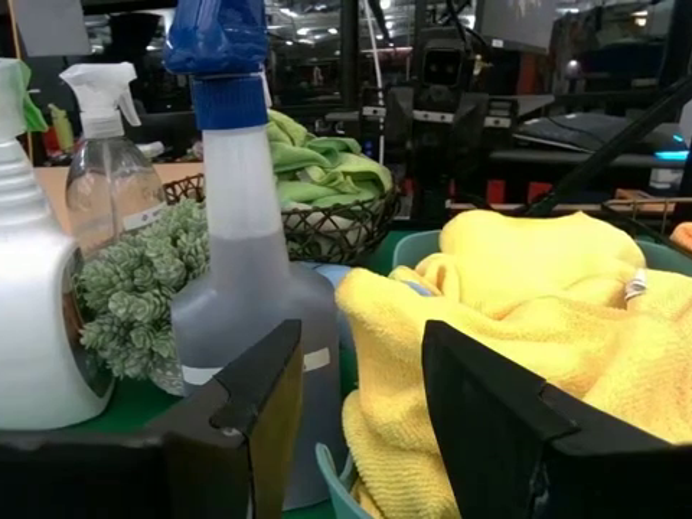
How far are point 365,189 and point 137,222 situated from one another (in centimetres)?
26.2

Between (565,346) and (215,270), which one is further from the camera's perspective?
(215,270)

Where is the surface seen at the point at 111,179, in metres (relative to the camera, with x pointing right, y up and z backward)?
(-0.202, 0.069, -0.386)

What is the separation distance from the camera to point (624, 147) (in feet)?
2.299

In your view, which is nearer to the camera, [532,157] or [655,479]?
[655,479]

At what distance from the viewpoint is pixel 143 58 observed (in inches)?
135.85

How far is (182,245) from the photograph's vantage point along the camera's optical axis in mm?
320

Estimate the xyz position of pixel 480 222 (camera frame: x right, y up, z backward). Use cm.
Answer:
(8.9, 2.4, -31.8)

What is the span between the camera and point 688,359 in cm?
18.5

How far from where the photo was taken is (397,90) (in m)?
0.554

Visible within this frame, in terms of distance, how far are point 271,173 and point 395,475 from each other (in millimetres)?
147

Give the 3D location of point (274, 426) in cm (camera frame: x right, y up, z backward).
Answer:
(-1.1, -2.6, -7.2)

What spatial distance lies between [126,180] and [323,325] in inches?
9.97

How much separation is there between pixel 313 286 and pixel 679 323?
16.5 cm

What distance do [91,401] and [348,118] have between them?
98.1 centimetres

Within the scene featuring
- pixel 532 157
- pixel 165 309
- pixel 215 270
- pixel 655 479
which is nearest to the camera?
pixel 655 479

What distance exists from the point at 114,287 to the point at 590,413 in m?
0.309

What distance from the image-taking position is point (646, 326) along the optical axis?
0.183 meters

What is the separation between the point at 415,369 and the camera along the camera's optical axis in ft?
0.647

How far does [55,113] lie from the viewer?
8.095ft

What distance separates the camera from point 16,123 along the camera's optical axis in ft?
0.974

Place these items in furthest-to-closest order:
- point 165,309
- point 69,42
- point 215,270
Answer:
point 69,42, point 165,309, point 215,270

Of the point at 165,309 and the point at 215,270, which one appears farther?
the point at 165,309
